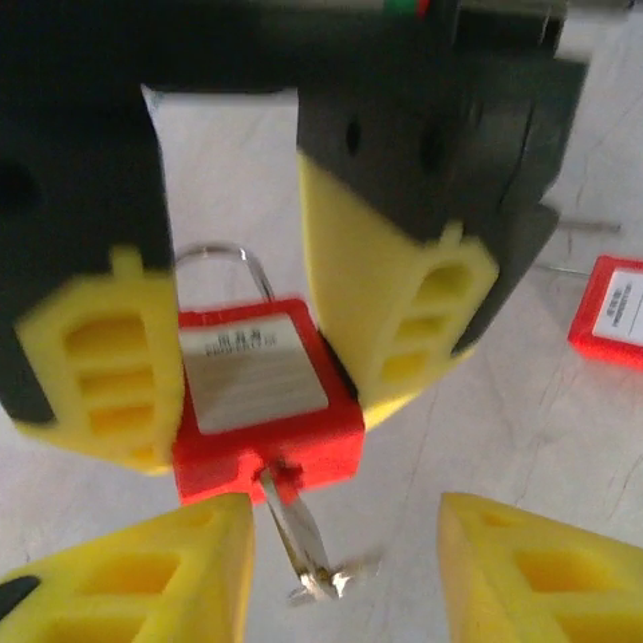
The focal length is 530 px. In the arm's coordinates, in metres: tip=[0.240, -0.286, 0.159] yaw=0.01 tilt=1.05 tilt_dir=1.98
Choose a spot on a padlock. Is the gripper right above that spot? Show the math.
Padlock: pixel (271, 401)
Where the gripper would land: (559, 556)
Error right in the image: about -0.016 m
Error up in the image: about 0.024 m
Image right, in the arm's axes = (cos(yaw), sin(yaw)) = (cos(0.01), sin(0.01)) = (1.000, 0.010)
Image up, in the arm's axes = (-sin(yaw), cos(yaw)) = (-0.010, 1.000)
Move = error right * image right + error up * image up = -0.016 * (1.000, 0.010) + 0.024 * (-0.010, 1.000) = (-0.016, 0.024) m
Target = tip + move = (0.240, -0.286) + (-0.016, 0.024) = (0.224, -0.262) m
Distance to move = sqrt((-0.016)^2 + 0.024^2) = 0.029 m
Lined up (within 0.02 m)? 0.029 >= 0.02, so no
